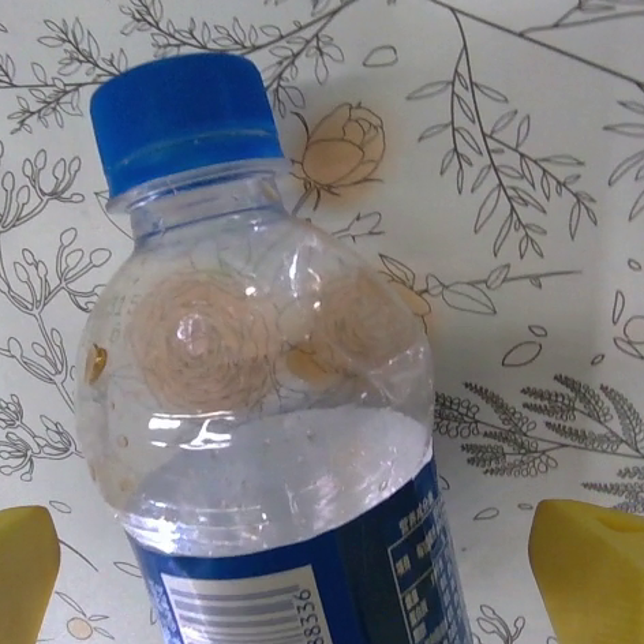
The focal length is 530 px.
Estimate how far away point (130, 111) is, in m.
0.09
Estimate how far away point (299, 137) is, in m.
0.12
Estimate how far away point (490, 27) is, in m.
0.10
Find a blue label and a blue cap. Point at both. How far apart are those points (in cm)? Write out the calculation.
Blue label: pixel (370, 587), depth ~ 8.4 cm
Blue cap: pixel (184, 112), depth ~ 8.7 cm
Offset across the image ~ 8.2 cm
Depth offset = 8.7 - 8.4 = 0.3 cm
Straight-line distance = sqrt(offset across the image**2 + depth offset**2) = sqrt(8.2**2 + 0.3**2) = 8.2 cm
